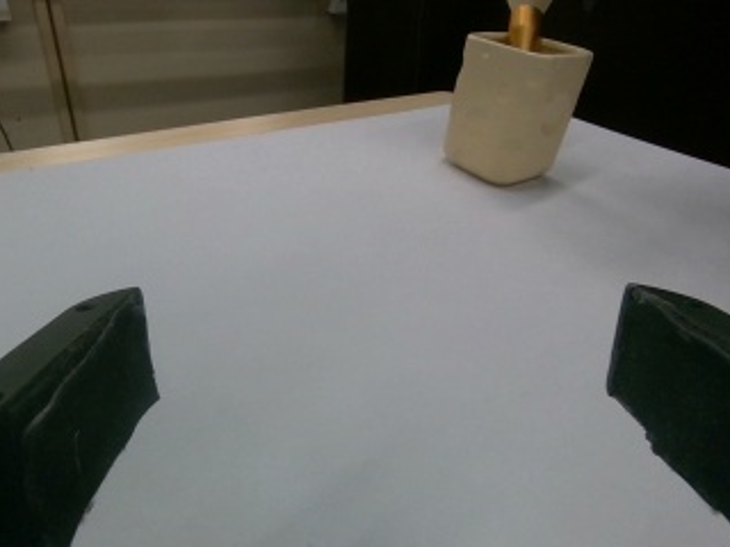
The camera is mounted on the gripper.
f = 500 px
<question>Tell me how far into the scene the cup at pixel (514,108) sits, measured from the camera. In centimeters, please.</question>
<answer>39.0 centimeters</answer>
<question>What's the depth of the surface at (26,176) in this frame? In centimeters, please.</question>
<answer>33.9 centimeters</answer>
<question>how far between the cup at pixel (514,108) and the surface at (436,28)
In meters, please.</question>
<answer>1.118 meters</answer>
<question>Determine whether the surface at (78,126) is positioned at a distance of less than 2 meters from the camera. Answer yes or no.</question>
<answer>Yes</answer>
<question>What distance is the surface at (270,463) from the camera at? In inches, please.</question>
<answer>7.3 inches</answer>
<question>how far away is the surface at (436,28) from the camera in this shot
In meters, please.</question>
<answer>1.363 meters</answer>
